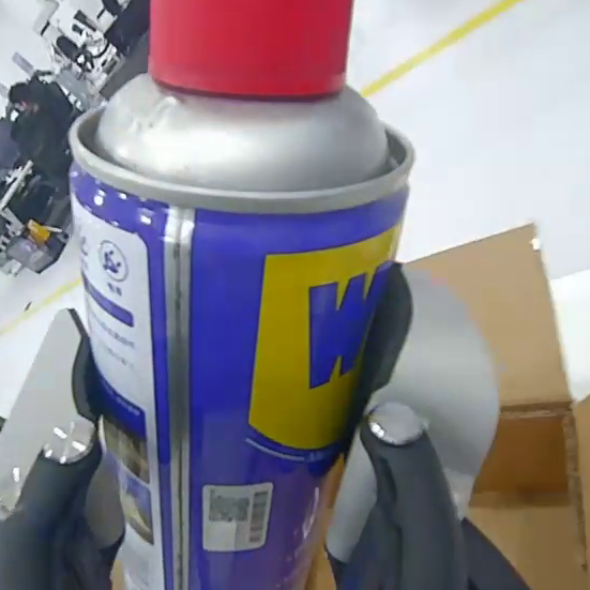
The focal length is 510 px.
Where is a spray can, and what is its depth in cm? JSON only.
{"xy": [238, 190], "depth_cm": 7.3}
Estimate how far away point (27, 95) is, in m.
4.663
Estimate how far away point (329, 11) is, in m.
0.074
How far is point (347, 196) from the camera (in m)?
0.075
